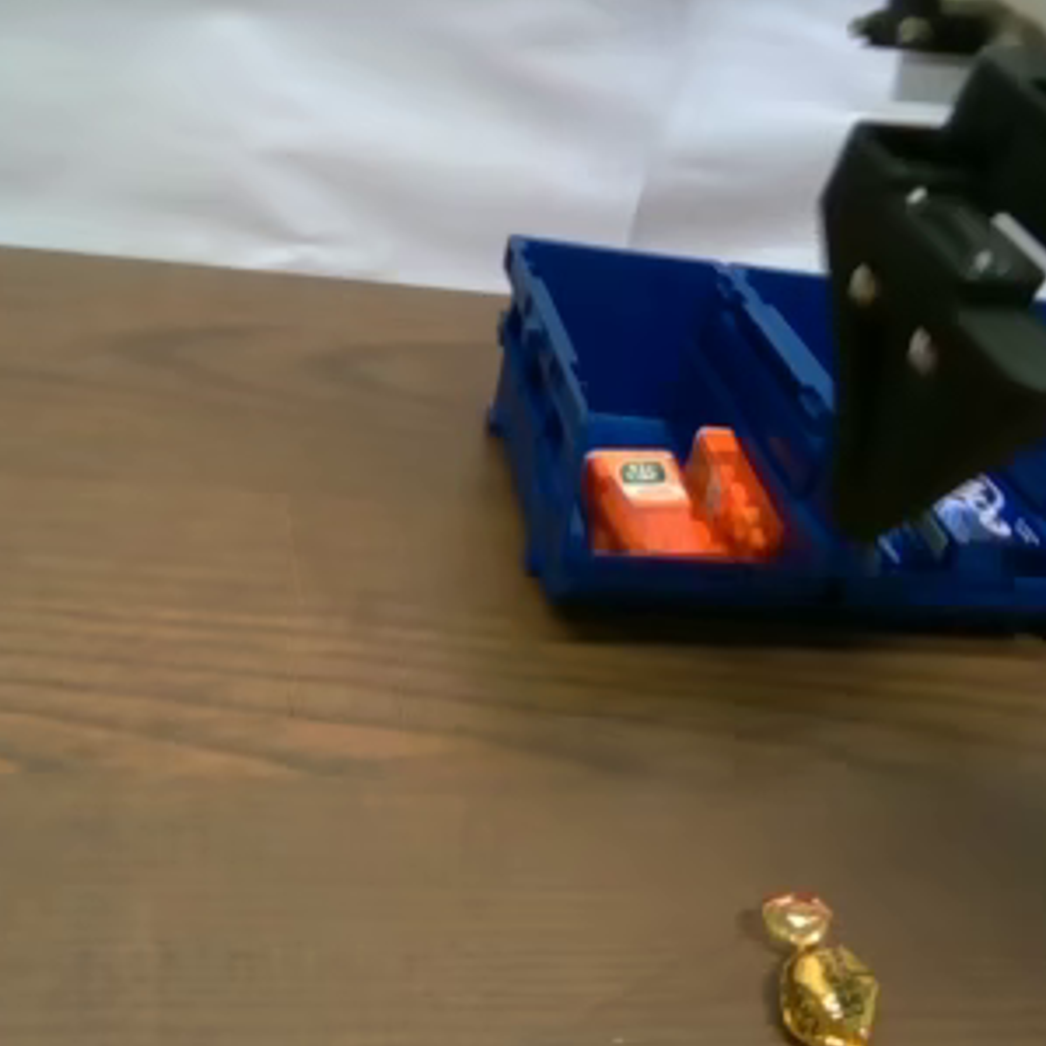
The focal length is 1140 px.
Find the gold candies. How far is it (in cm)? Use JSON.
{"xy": [823, 977], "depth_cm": 27.9}
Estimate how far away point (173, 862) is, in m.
0.289
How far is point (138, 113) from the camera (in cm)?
55.5
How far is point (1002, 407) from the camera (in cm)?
19.6
